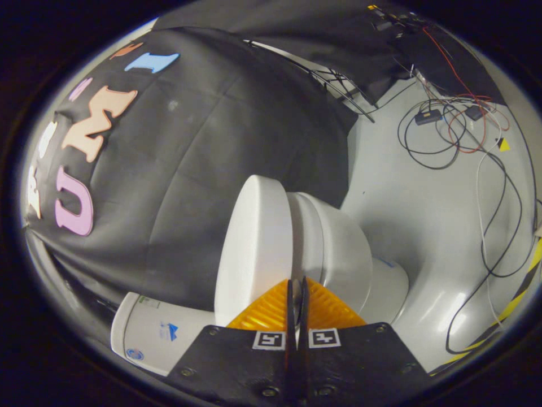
[request] how far point column 206, row 246 from point column 293, row 96
I need it in centimeters.
[reply] Approximately 79.8 cm.
[request] Is point column 179, row 95 at less than 100 cm from the camera? (yes/no)
[reply] Yes.
[request] What distance is point column 422, row 325 from the camera at (centimeters)?
[reply] Approximately 27.0 cm.
[request] Of the two, point column 293, row 96 and point column 415, row 175, which one is farther back?
[reply] Point column 293, row 96.
[request] How much distance lies between point column 179, row 95 and point column 415, row 175, point to point (centimeters)?
[reply] Approximately 97.1 cm.
